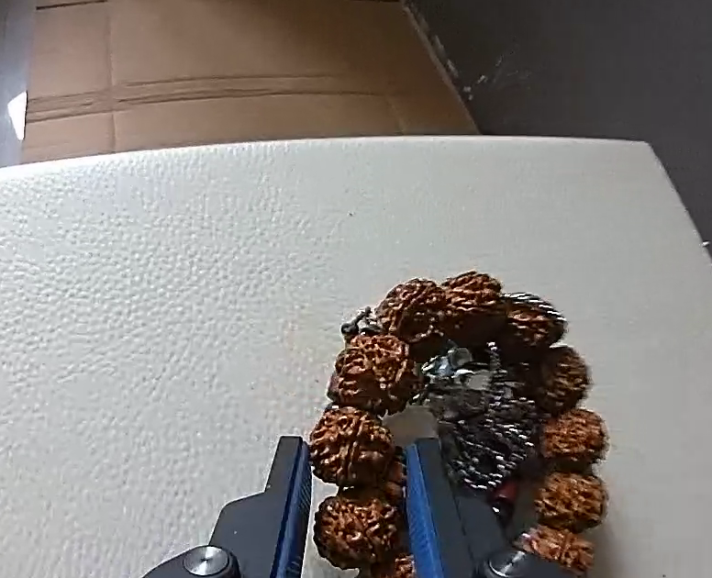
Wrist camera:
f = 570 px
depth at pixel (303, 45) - 0.875 m
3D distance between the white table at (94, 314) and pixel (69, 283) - 0.012 m
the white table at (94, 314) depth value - 0.139 m
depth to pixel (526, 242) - 0.196 m
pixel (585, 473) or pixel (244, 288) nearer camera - pixel (585, 473)
